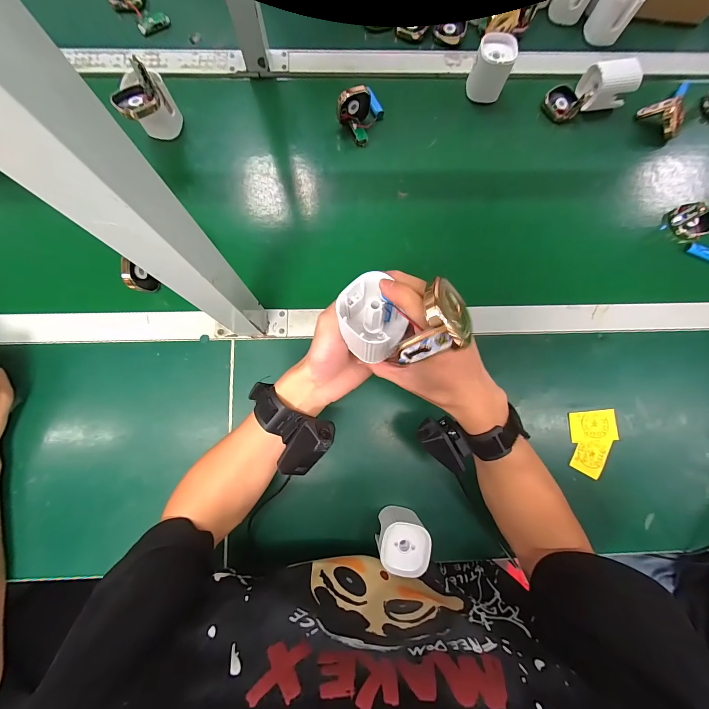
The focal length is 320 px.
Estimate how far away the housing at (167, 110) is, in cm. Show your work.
Opposite edges: (131, 69), (171, 140)
Actual size ~ 12.0 cm
Apparent size = sqrt((171 - 131)**2 + (140 - 69)**2) = 81 px
Distance from the camera = focal length * actual size / apparent size = 320 * 12.0 / 81 = 47.4 cm
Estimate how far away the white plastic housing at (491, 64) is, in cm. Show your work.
Opposite edges: (504, 32), (478, 104)
Actual size ~ 12.1 cm
Apparent size = sqrt((504 - 478)**2 + (104 - 32)**2) = 77 px
Distance from the camera = focal length * actual size / apparent size = 320 * 12.1 / 77 = 50.3 cm
